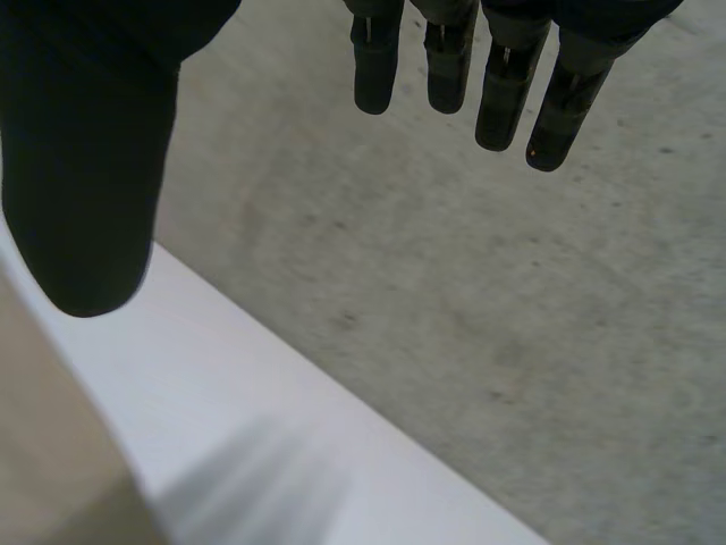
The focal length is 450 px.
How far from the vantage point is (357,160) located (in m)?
0.566

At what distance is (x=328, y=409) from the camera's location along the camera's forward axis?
485 millimetres

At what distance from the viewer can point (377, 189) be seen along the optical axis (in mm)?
562

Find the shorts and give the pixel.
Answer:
(45,454)

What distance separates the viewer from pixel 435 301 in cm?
55.0

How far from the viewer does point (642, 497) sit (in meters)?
0.507

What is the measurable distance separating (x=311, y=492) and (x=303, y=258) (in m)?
0.306

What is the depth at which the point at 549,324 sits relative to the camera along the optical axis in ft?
1.716

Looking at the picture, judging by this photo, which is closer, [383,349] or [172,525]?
[172,525]

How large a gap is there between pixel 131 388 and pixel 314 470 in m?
0.160

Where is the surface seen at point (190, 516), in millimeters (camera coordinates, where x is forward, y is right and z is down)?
(259, -99, 145)

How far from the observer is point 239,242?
0.603 meters

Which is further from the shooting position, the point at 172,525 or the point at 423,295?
the point at 423,295

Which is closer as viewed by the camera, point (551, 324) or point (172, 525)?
point (172, 525)

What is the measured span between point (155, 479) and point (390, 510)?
21.0cm

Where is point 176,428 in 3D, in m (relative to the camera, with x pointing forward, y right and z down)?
(0.319, -0.131, 0.115)

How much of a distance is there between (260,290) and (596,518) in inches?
19.42

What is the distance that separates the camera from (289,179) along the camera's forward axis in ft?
1.922
